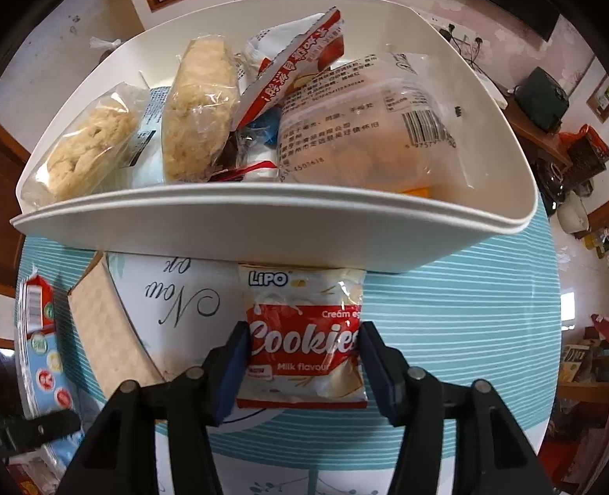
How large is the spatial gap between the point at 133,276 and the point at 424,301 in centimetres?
19.0

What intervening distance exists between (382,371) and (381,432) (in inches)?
2.71

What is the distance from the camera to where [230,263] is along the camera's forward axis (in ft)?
0.441

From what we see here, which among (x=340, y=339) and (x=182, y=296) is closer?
(x=340, y=339)

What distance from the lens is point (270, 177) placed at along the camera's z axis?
13.3cm

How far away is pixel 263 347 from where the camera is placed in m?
0.105

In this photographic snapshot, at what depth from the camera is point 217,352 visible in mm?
86

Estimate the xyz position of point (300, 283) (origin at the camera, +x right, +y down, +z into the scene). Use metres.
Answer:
(-0.002, 0.017, 0.113)

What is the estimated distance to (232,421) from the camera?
0.351 ft

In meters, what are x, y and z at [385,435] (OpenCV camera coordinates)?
(0.048, 0.108, 0.101)

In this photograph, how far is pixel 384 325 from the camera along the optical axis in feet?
0.404

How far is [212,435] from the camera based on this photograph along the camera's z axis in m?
0.103

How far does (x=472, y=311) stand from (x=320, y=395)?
108 mm

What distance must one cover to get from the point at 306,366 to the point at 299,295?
3.5 cm

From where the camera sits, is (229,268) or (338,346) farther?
(229,268)

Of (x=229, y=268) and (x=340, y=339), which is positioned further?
(x=229, y=268)

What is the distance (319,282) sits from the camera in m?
0.113

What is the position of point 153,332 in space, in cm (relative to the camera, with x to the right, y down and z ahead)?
(-9.7, 5.3, 12.4)

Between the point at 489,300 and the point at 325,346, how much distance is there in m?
0.117

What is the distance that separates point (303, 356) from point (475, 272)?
0.123 metres

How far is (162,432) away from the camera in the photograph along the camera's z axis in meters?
0.098
